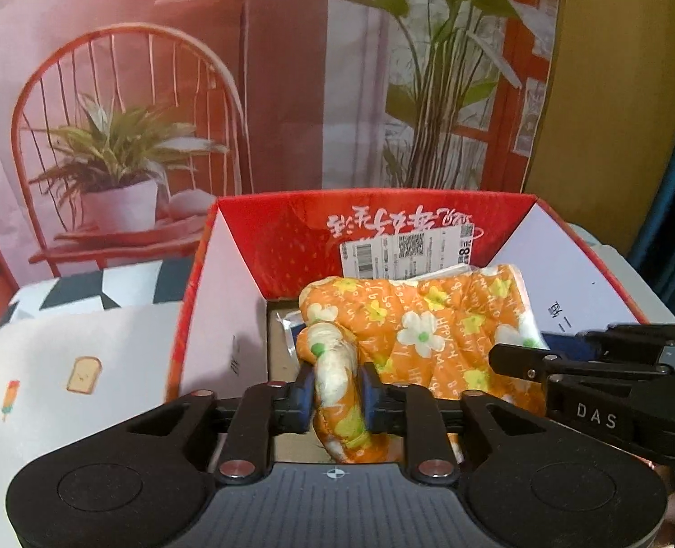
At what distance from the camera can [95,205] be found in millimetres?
425

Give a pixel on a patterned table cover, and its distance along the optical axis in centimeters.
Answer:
[72,345], 27.6 centimeters

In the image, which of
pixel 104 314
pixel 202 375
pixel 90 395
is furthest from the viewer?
pixel 104 314

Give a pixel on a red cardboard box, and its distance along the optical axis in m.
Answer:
(289, 237), 0.274 m

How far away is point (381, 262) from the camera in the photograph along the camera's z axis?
0.301m

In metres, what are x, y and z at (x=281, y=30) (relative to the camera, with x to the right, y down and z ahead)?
(-0.072, -0.311, 0.340)

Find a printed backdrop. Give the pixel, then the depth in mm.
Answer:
[171,97], 364 mm

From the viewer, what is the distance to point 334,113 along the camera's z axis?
43.5cm

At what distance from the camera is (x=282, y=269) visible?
0.294m

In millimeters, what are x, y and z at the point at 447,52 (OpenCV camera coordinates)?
(157, -320, 388)

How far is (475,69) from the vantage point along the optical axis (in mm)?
408

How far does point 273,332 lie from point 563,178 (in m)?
0.580

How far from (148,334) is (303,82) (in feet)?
1.189

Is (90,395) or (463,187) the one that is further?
(463,187)

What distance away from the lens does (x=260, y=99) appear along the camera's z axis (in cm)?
40.0

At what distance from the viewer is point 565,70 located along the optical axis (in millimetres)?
395

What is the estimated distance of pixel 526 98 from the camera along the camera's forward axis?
444 millimetres

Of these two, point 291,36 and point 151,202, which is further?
point 151,202

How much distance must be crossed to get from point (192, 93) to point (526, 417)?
1.549ft

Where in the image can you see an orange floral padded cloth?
[415,327]

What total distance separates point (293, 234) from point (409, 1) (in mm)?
366
